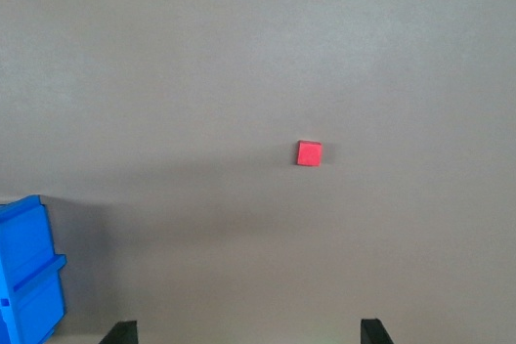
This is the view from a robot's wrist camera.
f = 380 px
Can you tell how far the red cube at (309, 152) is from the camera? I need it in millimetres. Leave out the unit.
608
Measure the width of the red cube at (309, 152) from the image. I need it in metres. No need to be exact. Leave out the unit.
0.04
